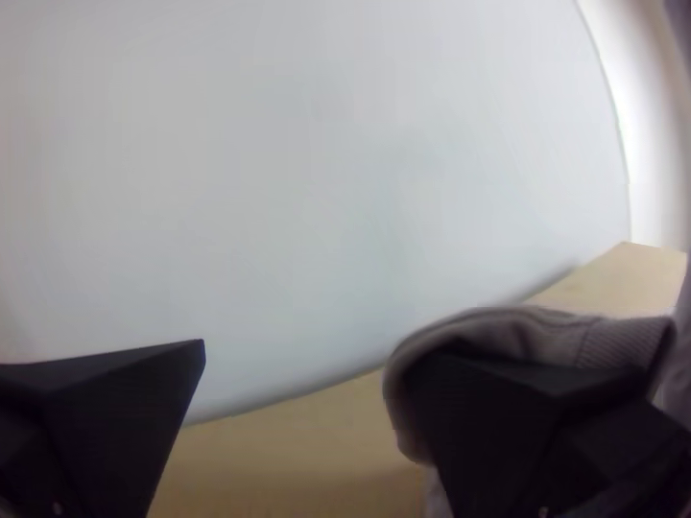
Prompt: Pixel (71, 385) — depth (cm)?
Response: Pixel (71, 385) sits about 4.0cm away.

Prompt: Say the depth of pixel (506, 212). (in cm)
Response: The depth is 63.2cm.

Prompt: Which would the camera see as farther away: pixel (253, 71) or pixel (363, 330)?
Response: Pixel (363, 330), it's more distant.

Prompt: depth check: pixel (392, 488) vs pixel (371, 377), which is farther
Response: Pixel (371, 377).

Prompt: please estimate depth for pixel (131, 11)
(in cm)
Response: 38.8cm.

